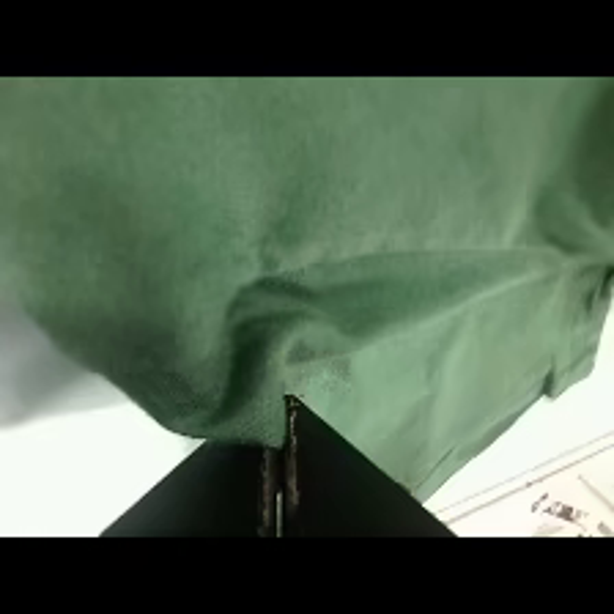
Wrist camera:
How far back from the lens is point (113, 481) in centimeters? Answer: 16.4 centimetres
Give me the depth of point (80, 502). [centimeters] Answer: 16.3 centimetres
Q: distance between point (113, 481) and point (69, 483) in centimeters? Answer: 1.2 centimetres
Guess how far point (69, 483) is from the lens. [centimeters] Answer: 15.6 centimetres
